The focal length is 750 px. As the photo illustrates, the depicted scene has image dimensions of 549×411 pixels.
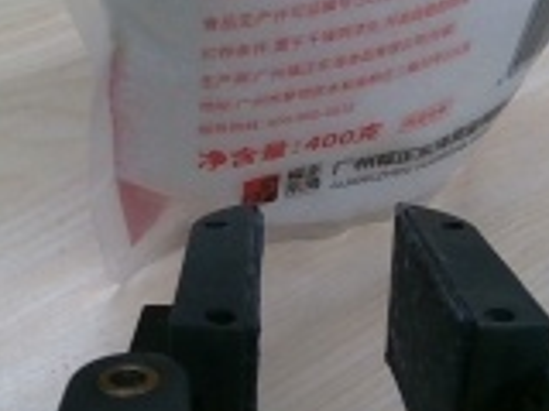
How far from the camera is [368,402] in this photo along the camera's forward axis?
0.153m

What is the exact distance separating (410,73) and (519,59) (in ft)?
0.118

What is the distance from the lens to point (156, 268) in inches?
6.65

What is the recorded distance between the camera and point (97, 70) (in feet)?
0.410

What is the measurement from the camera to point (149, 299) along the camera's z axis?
0.537ft

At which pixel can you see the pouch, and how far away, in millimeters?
(324, 22), 124 millimeters

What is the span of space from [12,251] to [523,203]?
12.6cm

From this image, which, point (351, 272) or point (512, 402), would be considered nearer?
point (512, 402)

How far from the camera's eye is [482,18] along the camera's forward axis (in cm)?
14.5

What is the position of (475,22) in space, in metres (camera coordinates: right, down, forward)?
(0.038, -0.034, 0.144)

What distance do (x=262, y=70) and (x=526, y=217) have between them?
0.095 m

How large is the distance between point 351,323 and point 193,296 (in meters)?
0.084

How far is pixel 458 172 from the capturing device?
198mm

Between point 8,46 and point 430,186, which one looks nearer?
point 430,186

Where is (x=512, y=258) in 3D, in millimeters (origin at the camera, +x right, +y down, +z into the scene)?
(58, 13, 181)

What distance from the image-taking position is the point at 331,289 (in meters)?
0.170

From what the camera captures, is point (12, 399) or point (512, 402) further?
point (12, 399)

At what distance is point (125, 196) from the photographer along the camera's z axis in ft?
0.491
